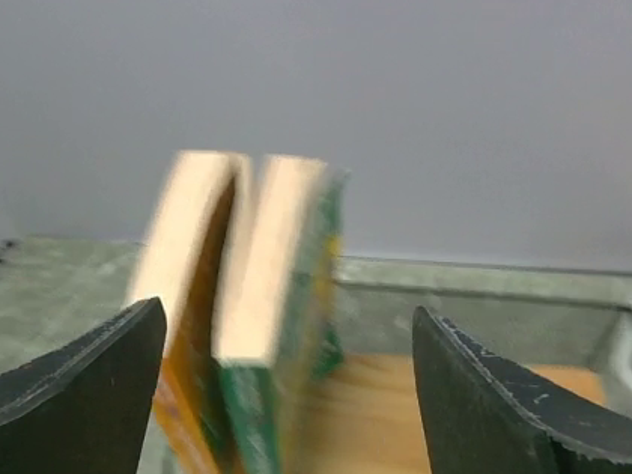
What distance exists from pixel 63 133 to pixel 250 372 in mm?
484

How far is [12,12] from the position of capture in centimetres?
52.5

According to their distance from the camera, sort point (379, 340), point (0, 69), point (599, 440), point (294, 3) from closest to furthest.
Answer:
point (599, 440), point (294, 3), point (0, 69), point (379, 340)

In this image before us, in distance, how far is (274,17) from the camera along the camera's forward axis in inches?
20.22

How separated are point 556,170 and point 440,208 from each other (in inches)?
5.15

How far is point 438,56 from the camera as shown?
0.532m

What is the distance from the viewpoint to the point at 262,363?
0.801ft

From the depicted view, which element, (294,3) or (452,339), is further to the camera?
(294,3)

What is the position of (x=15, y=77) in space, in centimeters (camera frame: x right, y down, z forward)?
(-29.6, -15.7, 57.7)

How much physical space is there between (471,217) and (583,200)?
0.400ft

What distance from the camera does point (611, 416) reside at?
0.082 m

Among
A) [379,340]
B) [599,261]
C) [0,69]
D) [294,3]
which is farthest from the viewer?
[599,261]

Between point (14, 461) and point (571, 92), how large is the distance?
0.574 metres

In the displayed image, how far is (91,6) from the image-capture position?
0.516 m

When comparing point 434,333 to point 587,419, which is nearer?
point 587,419

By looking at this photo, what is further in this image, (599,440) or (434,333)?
(434,333)

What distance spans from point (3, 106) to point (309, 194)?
0.451 m

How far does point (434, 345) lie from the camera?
125 mm

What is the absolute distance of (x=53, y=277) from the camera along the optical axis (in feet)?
2.392

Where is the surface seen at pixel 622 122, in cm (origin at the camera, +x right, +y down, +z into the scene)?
(29.7, -11.1, 57.1)

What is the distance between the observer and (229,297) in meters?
0.264

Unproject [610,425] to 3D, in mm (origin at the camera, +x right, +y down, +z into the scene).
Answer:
(39, 25, 77)

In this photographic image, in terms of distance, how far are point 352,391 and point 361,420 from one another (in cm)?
2.4
